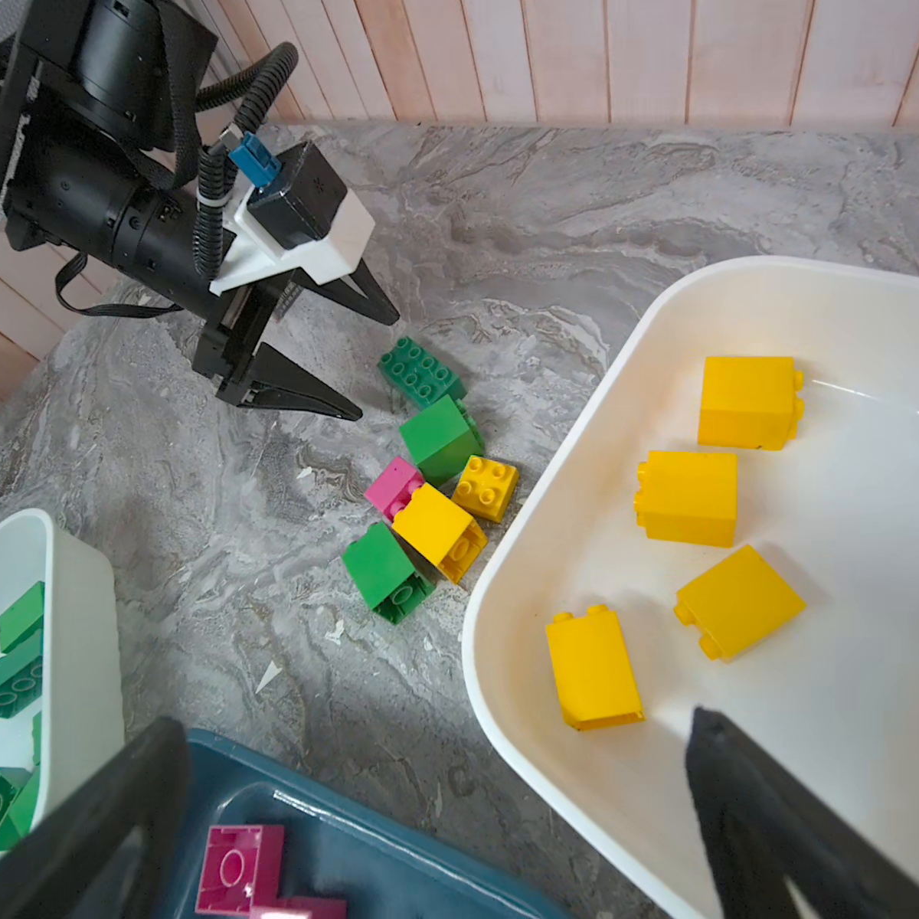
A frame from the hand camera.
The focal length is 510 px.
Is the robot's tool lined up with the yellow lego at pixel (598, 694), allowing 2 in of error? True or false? false
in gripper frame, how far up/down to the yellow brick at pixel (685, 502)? 1.6 in down
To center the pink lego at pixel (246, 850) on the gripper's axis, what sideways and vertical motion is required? 3.5 in left, 7.4 in down
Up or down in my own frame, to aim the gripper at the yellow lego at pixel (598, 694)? down
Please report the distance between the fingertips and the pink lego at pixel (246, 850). 8.8 in
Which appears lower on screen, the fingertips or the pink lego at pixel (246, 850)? the pink lego at pixel (246, 850)
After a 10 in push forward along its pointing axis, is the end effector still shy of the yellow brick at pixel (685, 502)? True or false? false
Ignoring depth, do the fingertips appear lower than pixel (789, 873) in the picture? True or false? false
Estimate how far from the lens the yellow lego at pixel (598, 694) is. 8.4 in
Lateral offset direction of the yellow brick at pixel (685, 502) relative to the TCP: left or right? right
